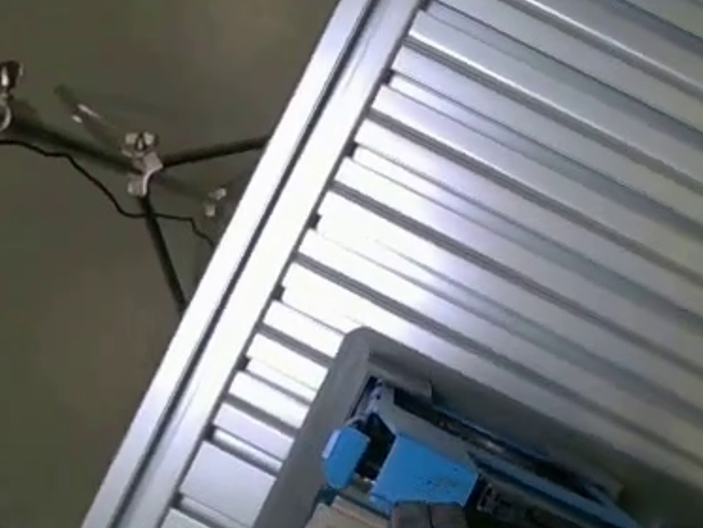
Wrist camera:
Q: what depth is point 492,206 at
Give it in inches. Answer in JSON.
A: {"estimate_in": 14.5}
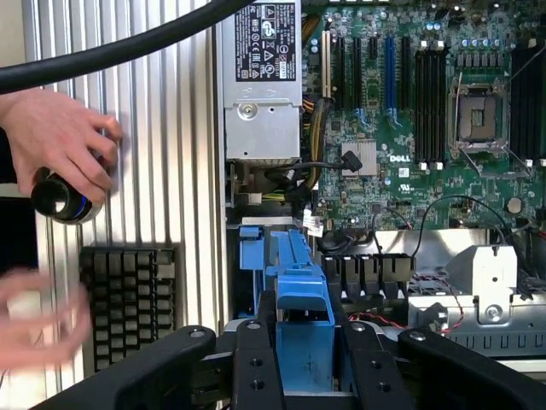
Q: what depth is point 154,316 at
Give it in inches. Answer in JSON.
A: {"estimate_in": 17.2}
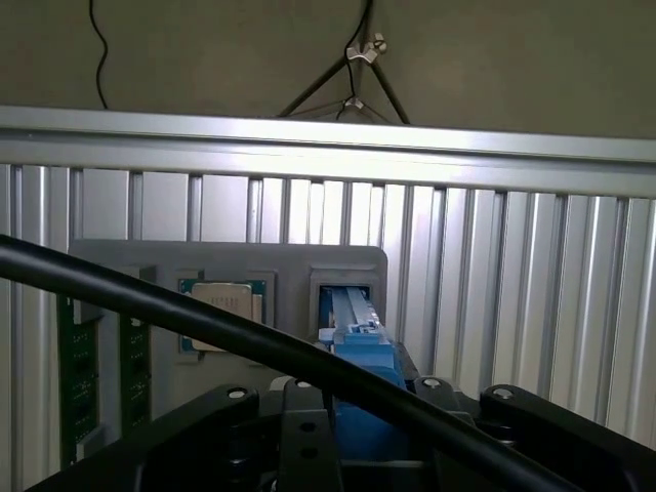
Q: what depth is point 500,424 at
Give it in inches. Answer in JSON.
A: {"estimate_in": 3.9}
